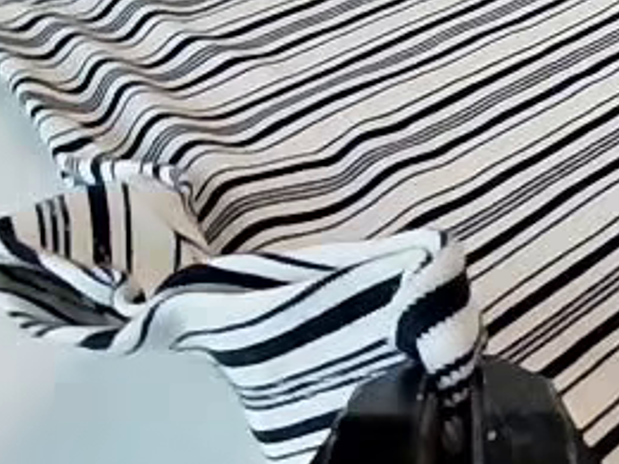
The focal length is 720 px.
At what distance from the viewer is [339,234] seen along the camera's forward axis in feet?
0.618

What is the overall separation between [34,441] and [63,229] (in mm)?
50

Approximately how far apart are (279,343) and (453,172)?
112 millimetres

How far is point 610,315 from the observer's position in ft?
0.511

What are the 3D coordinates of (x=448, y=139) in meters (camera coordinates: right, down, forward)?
(0.040, -0.027, 0.211)

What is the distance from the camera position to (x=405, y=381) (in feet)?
0.263

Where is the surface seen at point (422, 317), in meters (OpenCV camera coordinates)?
(0.013, 0.010, 0.084)

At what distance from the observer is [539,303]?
0.530 ft

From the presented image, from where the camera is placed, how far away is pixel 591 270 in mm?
167

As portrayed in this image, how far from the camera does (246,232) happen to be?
7.58 inches

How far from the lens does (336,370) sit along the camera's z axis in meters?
0.098

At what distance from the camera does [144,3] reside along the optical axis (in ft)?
0.929

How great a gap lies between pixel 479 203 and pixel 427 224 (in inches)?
0.64

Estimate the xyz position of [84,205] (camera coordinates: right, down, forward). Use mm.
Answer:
(-40, -4, 148)

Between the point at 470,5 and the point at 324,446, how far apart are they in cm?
22.7

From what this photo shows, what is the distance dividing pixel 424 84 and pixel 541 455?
18.2 cm

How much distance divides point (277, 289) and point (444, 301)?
0.99 inches

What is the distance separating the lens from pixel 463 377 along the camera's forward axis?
0.080 meters
